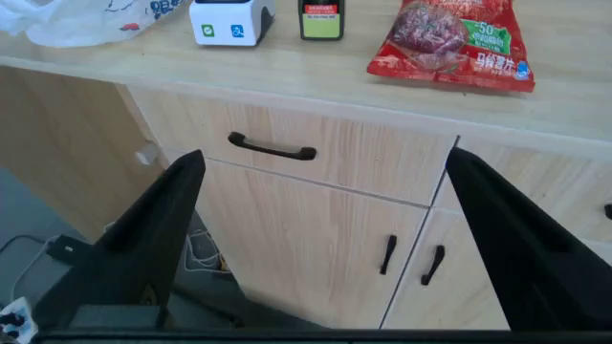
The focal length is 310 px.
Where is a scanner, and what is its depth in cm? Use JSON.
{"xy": [231, 19], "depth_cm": 41.5}
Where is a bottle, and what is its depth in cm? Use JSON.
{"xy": [321, 17], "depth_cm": 42.1}
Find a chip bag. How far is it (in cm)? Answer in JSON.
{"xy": [449, 40], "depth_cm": 32.8}
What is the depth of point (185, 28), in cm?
50.8
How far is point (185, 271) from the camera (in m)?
1.316
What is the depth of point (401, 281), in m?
0.569
